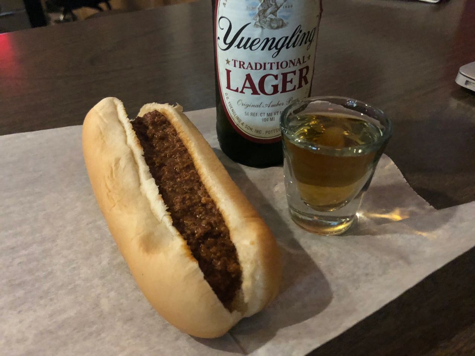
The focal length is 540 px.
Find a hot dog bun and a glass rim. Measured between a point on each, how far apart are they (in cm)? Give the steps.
Hot dog bun: at (157, 227), depth ≈ 24.0 cm
Glass rim: at (359, 103), depth ≈ 27.5 cm
Offset across the image ≈ 11.4 cm
Depth offset = 27.5 − 24.0 = 3.5 cm
Distance = √(offset across the image² + depth offset²) = √(11.4² + 3.5²) = 11.9 cm
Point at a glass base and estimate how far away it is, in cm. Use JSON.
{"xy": [323, 223], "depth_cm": 27.0}
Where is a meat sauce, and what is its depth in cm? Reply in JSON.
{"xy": [189, 204], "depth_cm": 25.2}
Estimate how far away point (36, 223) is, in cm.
27.9
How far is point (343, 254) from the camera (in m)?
0.26
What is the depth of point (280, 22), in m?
0.27
